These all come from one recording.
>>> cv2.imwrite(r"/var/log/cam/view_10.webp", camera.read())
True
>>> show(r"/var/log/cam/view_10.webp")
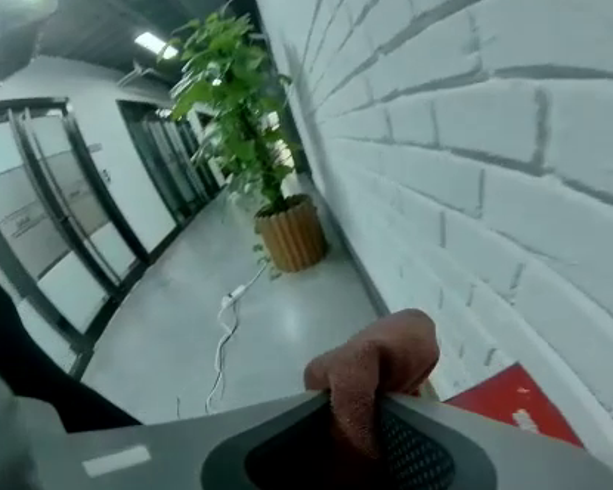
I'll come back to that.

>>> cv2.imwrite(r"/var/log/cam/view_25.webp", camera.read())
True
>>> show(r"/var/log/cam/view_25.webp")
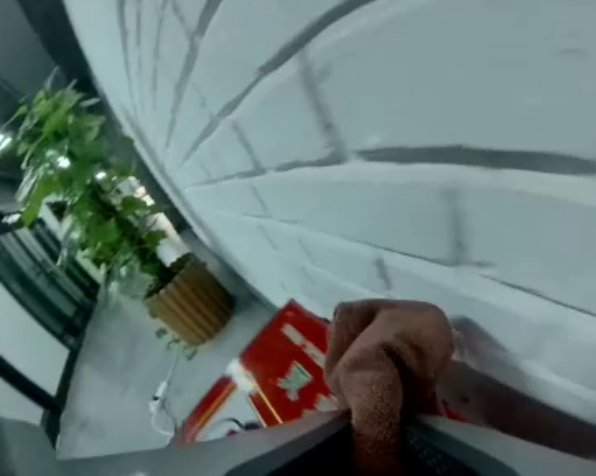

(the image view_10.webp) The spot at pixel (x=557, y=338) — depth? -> Approximately 3.4 in.
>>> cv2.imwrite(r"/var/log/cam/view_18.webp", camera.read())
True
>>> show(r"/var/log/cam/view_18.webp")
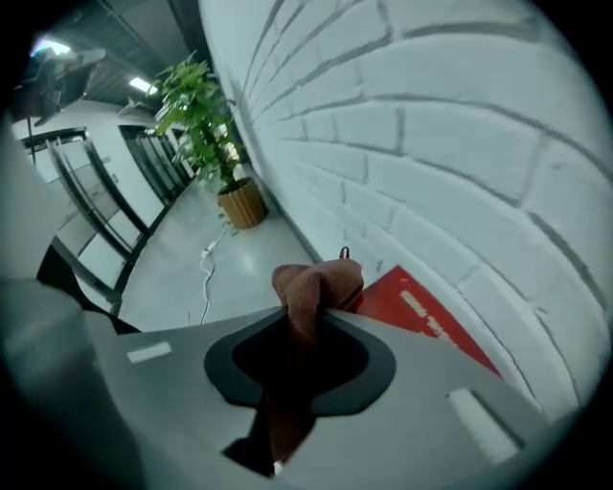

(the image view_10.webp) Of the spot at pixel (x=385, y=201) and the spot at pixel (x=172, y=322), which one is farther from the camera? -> The spot at pixel (x=172, y=322) is more distant.
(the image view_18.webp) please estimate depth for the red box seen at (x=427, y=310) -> The camera is 3.8 in from the red box seen at (x=427, y=310).
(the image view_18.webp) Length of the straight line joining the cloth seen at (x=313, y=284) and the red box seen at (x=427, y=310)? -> Somewhere around 4.0 in.
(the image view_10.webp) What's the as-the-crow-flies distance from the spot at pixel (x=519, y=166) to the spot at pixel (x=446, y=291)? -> My estimate is 8.0 in.
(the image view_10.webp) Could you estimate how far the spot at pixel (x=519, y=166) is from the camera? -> About 4.1 in.
